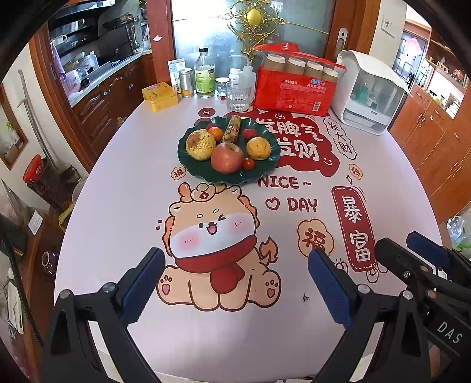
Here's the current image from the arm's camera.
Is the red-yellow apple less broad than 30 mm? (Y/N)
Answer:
N.
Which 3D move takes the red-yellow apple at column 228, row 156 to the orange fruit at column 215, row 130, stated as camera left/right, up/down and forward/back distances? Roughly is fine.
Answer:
34 mm left, 79 mm up, 62 mm forward.
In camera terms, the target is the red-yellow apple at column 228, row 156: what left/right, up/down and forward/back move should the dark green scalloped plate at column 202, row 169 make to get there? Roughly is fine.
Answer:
57 mm right, 20 mm up, 34 mm back.
